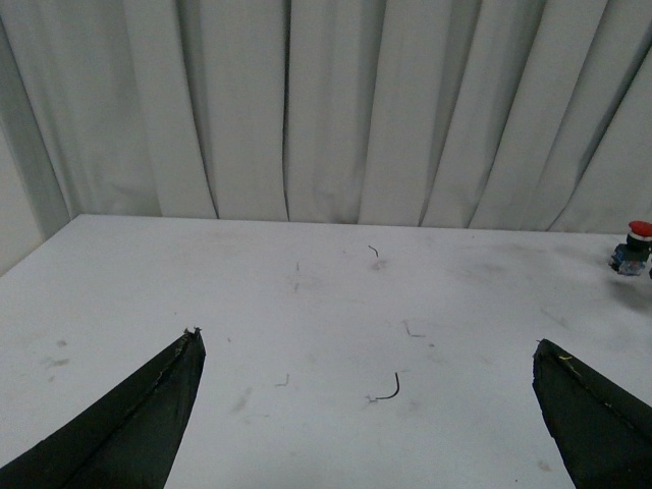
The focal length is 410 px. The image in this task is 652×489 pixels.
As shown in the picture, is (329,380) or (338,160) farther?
(338,160)

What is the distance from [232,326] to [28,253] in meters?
0.371

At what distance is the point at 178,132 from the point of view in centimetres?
59.6

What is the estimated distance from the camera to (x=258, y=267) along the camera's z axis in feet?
1.939

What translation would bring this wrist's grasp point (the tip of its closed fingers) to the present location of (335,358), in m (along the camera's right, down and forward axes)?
(0.002, 0.096, 0.343)

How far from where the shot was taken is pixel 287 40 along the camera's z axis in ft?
1.745

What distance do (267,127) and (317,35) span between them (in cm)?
14.4

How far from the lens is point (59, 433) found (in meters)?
0.066

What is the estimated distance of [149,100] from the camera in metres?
0.566

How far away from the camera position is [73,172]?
0.655m

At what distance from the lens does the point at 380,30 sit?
52.2cm

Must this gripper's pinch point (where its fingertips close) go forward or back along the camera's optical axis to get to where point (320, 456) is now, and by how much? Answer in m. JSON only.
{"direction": "forward", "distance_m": 0.244}

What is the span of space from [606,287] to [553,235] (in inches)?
5.85

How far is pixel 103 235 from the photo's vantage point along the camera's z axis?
65.4 centimetres

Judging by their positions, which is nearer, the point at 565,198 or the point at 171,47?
the point at 171,47

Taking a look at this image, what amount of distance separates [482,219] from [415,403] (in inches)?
15.98

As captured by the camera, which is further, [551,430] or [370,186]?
[370,186]

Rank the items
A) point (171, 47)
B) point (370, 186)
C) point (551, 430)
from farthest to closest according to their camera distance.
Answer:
point (370, 186)
point (171, 47)
point (551, 430)

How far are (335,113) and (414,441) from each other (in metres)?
0.431

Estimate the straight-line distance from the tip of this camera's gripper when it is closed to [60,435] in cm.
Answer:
6.4

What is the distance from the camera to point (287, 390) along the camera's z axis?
404 mm

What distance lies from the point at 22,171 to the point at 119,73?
20.4cm

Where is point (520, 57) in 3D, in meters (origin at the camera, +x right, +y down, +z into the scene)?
(0.262, -0.261, 0.545)

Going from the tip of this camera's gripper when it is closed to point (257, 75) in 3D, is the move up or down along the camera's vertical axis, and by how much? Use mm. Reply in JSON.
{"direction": "up", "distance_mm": 258}

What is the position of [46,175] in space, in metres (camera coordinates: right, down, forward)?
(-0.439, -0.117, 0.632)

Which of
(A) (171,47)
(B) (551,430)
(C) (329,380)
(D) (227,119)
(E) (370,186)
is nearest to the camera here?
(B) (551,430)

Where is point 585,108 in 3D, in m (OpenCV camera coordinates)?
(0.368, -0.202, 0.571)
